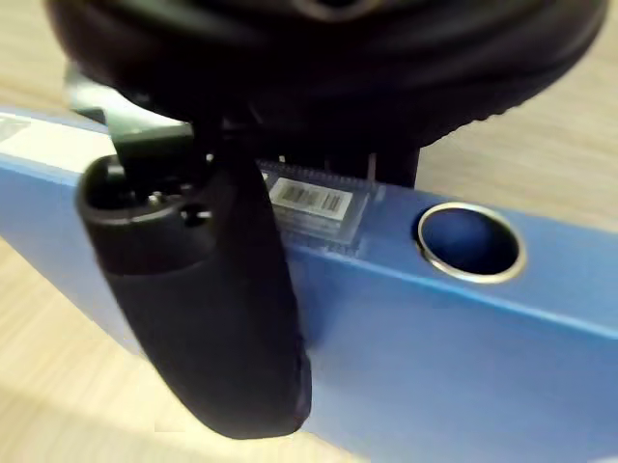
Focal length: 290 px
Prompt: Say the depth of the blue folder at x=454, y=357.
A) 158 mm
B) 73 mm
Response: B)

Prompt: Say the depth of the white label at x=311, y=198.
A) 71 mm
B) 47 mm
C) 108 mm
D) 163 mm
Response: A)

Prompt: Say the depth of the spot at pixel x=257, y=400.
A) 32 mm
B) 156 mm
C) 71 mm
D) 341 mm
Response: C)

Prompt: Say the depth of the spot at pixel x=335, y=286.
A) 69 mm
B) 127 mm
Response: A)

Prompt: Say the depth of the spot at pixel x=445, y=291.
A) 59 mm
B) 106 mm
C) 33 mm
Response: A)

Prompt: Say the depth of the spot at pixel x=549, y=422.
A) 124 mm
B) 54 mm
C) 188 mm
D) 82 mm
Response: D)

